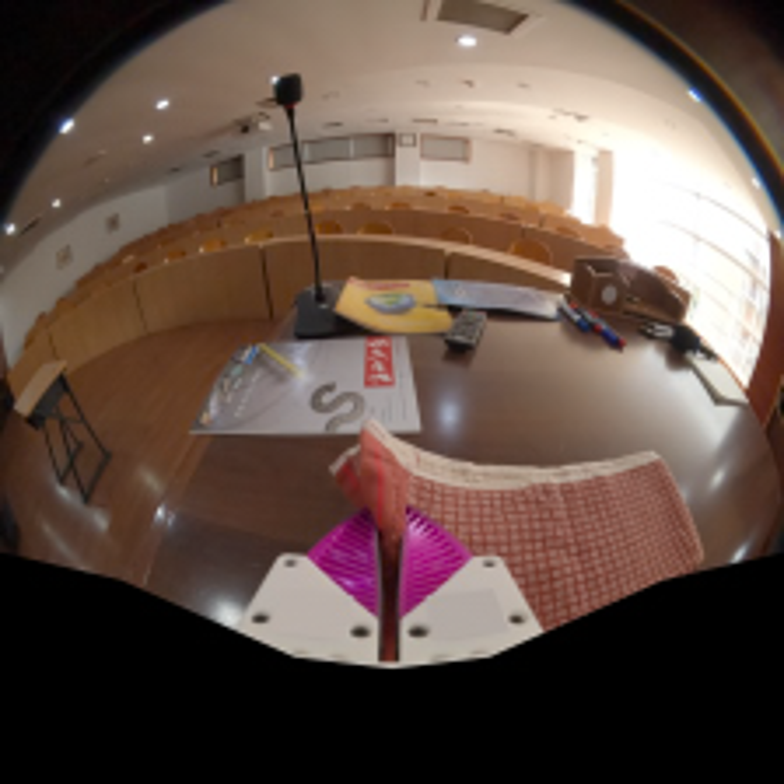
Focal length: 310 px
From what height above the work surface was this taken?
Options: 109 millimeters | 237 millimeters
237 millimeters
